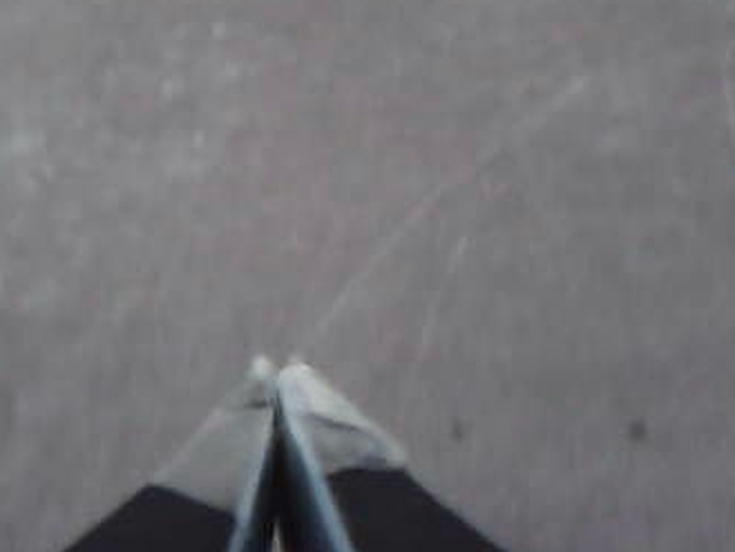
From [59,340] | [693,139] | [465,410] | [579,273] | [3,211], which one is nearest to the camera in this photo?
[465,410]

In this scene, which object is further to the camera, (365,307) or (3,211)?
(3,211)

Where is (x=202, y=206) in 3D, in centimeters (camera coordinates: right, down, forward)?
(-6.9, -2.9, 41.8)

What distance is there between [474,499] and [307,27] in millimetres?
361

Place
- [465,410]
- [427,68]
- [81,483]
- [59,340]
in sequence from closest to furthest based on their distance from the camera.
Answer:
[81,483], [465,410], [59,340], [427,68]

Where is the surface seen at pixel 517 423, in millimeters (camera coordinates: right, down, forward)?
(45, 44, 316)

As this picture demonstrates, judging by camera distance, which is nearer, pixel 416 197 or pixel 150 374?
pixel 150 374

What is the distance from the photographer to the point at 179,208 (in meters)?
0.416

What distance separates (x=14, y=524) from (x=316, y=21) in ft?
1.265

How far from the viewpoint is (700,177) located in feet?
1.420

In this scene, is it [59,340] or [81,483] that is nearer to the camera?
[81,483]

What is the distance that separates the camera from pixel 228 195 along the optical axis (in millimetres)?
424

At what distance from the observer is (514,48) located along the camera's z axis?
548 millimetres

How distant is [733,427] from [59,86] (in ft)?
1.213

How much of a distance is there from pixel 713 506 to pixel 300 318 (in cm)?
14.2

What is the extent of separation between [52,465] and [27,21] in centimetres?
38.3

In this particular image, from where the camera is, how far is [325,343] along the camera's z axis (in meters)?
0.347

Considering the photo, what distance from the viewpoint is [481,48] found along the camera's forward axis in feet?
1.802

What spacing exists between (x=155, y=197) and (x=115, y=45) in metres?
0.178

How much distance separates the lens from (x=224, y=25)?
58.6 cm

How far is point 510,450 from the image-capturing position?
307mm

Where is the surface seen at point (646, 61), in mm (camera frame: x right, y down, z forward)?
(144, -112, 531)

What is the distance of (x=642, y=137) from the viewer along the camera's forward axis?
1.520 feet
